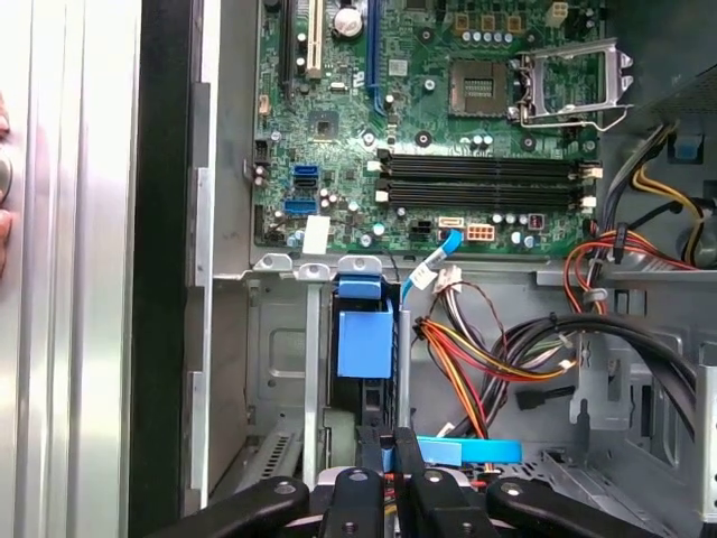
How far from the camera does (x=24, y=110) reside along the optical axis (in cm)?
33.3

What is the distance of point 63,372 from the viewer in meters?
0.334

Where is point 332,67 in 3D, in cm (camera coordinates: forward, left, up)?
(31.4, 1.9, 14.7)

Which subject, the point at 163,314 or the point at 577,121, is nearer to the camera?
the point at 163,314

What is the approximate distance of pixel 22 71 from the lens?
33.3 cm

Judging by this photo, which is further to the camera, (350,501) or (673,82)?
(673,82)

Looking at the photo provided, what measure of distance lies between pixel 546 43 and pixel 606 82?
0.053 metres

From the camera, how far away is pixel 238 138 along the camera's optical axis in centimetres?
28.1

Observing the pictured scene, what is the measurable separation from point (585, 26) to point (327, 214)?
0.225 metres

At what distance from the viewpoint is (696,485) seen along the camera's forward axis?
17.2cm

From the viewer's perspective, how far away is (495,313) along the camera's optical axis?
0.323 metres

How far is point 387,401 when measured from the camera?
0.180m

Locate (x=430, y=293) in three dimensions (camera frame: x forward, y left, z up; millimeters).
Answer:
(322, -52, -13)

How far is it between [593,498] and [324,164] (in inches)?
10.45

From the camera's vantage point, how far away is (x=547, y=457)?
310 mm

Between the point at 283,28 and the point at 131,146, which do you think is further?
the point at 131,146

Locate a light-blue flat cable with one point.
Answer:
(471, 452)

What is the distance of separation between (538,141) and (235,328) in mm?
248
